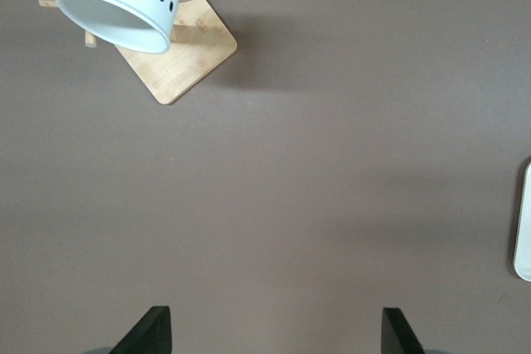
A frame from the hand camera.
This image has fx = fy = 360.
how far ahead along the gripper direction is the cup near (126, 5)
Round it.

14 centimeters.

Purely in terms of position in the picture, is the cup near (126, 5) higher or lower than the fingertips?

Higher.

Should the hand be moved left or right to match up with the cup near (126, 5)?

Left.

